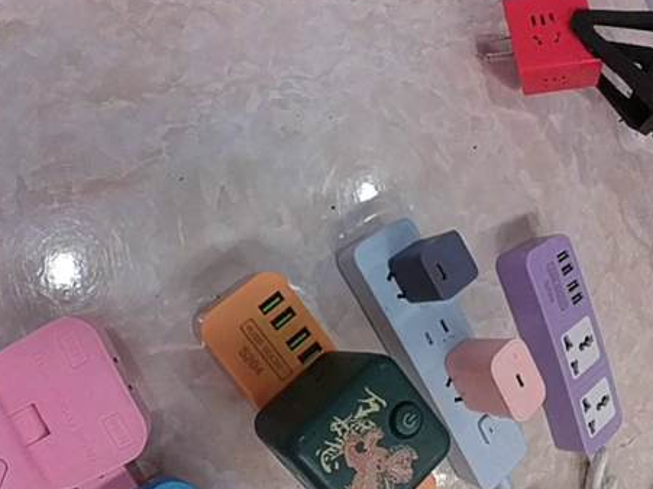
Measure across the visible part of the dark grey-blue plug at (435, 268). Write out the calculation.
True size ~ 4.0 cm
Endpoints: (400, 287), (468, 251)
Size in pixels = sqrt((468 - 400)**2 + (287 - 251)**2) = 77 px
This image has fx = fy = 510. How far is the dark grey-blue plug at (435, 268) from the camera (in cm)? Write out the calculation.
Depth = focal length * true size / size in pixels = 510 * 4.0 / 77 = 26.5 cm
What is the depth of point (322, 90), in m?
0.296
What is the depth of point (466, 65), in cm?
34.2
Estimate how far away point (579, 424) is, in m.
0.318
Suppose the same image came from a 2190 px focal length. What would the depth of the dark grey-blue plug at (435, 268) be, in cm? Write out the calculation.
Depth = focal length * true size / size in pixels = 2190 * 4.0 / 77 = 113.8 cm
